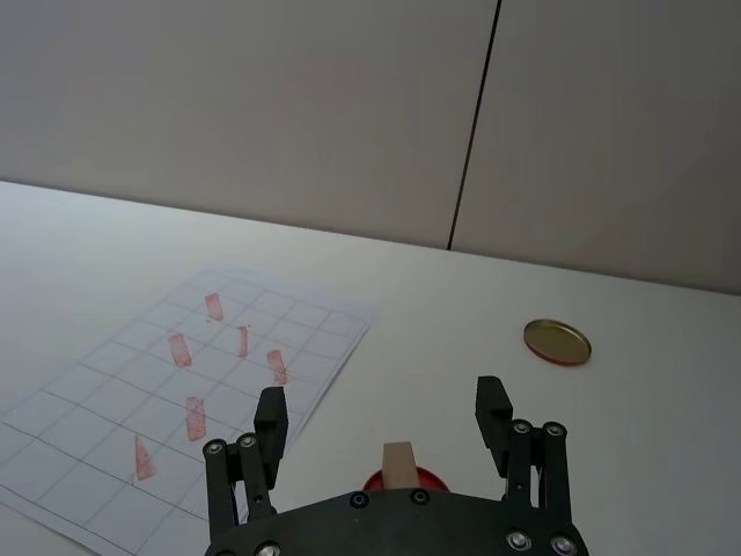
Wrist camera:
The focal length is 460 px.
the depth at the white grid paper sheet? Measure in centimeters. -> 30.8
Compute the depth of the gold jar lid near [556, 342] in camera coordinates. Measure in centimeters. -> 45.4
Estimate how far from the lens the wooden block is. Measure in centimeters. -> 28.7
